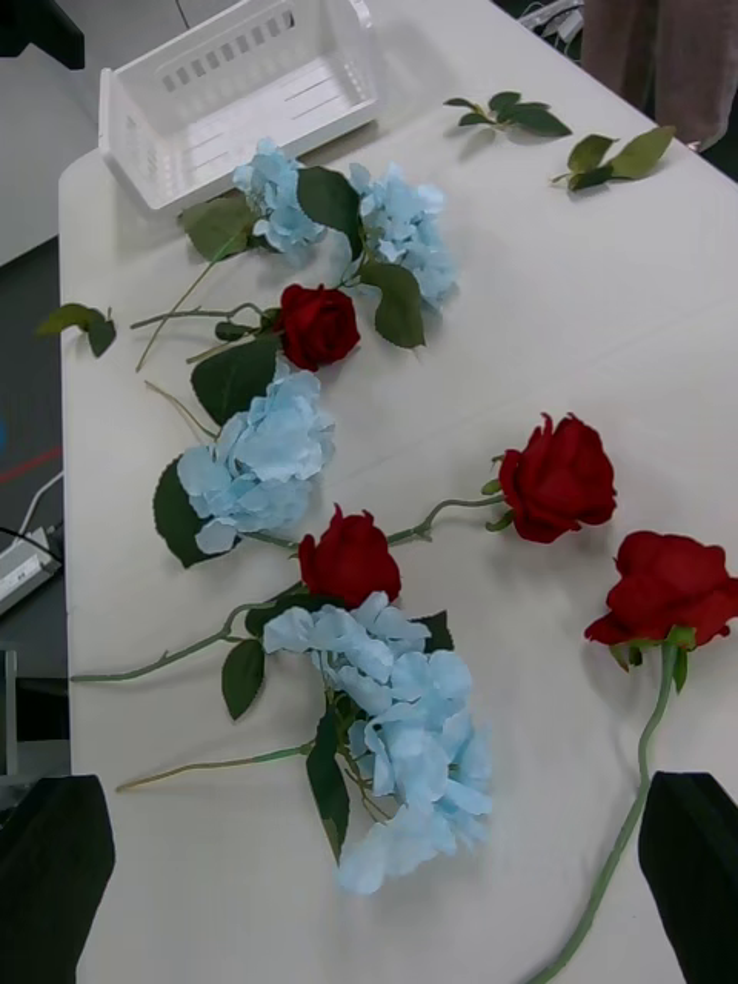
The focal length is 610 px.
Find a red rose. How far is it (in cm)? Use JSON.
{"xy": [568, 477], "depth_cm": 39.4}
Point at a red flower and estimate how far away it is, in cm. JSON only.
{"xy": [311, 329], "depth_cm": 55.3}
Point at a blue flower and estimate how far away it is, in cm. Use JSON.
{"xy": [269, 463], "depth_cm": 48.6}
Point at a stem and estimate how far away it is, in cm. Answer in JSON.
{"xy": [668, 654], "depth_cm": 35.9}
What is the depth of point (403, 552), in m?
0.48
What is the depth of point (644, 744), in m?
0.36
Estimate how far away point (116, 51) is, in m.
2.09
